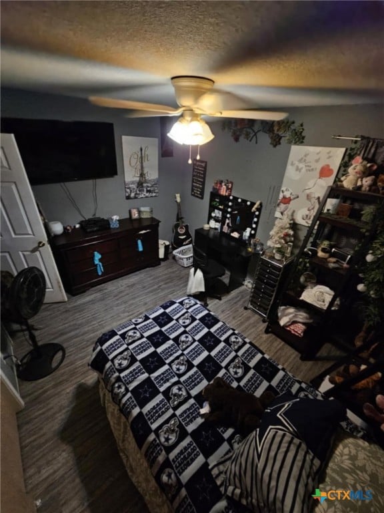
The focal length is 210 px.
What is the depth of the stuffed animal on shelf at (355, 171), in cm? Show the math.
Opposite edges: (366, 160), (348, 189)
Physical size ≈ 28.9 cm
Size in pixels = √((366 − 348)² + (189 − 160)²) = 34 px
Depth = focal length × physical size / size in pixels = 210 × 28.9 / 34 = 178.5 cm
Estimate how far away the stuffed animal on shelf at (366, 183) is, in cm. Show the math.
Opposite edges: (356, 187), (378, 187)
Physical size ≈ 17.7 cm
Size in pixels = 378 − 356 = 22 px
Depth = focal length × physical size / size in pixels = 210 × 17.7 / 22 = 169.0 cm
